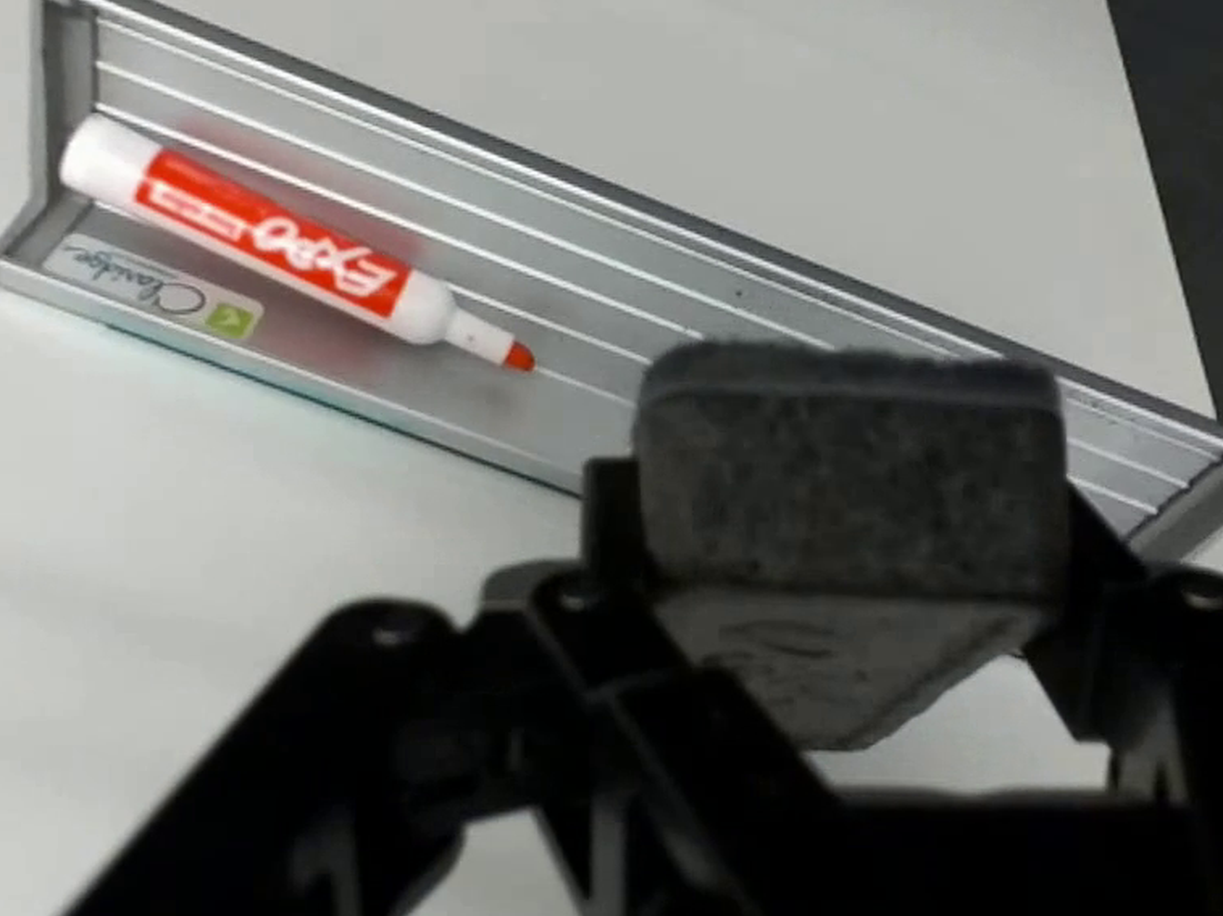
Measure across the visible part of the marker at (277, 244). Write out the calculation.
Physical size ≈ 11.8 cm
Endpoints: (70, 144), (531, 368)
Size in the image = √((531 - 70)² + (368 - 144)²) = 513 px
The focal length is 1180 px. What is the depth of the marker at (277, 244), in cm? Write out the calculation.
Distance = focal length × physical size / size in the image = 1180 × 11.8 / 513 = 27.1 cm
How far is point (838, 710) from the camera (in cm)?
17.9
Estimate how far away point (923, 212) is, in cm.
47.4
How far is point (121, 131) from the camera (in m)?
0.27
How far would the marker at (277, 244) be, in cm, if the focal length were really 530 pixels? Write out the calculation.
Distance = focal length × physical size / size in the image = 530 × 11.8 / 513 = 12.2 cm
